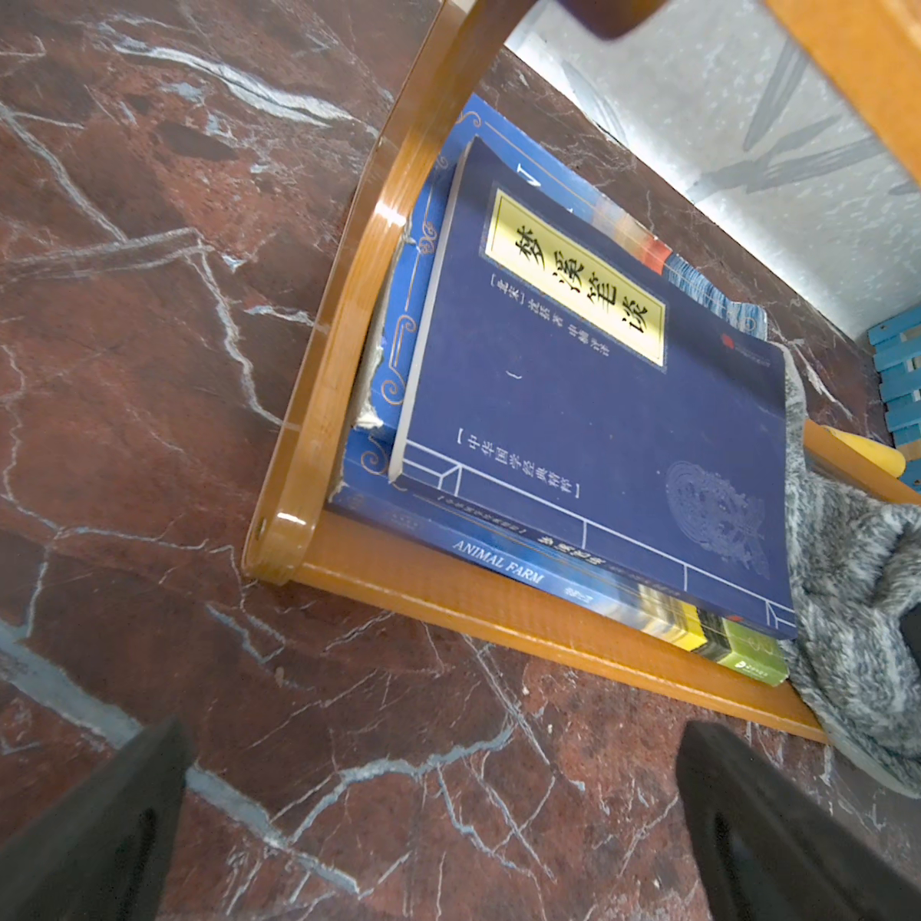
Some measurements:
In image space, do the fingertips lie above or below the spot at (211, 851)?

above

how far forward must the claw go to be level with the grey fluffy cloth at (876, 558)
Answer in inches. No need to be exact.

5

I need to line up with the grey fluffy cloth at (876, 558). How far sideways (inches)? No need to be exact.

right 8

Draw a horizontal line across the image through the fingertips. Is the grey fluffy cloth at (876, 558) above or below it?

above

